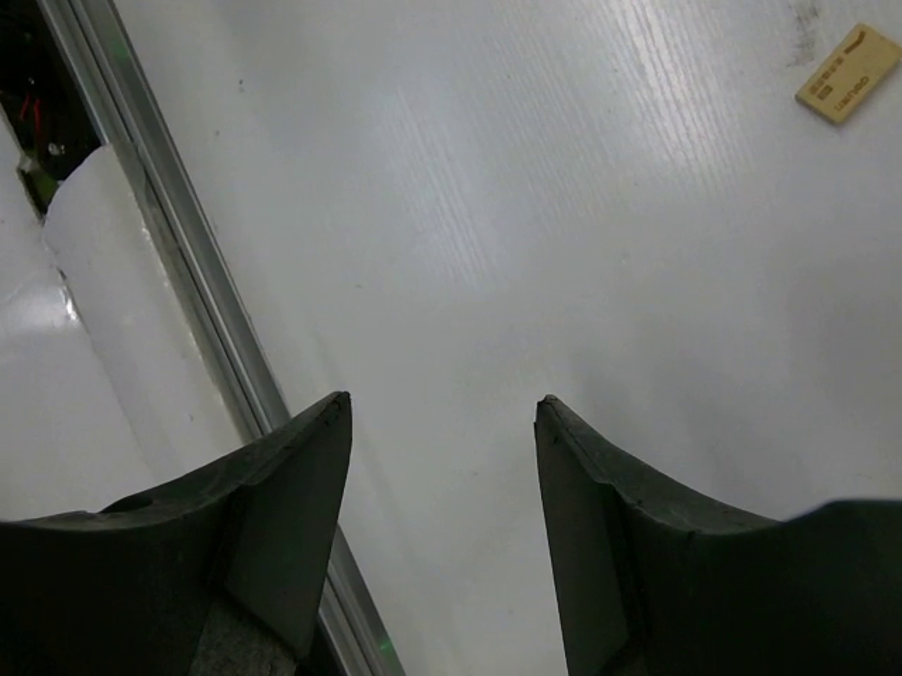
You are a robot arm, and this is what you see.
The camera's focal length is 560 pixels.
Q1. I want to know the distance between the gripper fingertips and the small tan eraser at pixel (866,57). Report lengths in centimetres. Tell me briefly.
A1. 22.5 cm.

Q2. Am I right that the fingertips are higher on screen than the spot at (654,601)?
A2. Yes.

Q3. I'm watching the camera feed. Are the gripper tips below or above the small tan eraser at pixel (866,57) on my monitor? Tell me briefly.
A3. The gripper tips appear below the small tan eraser at pixel (866,57) in the shot.

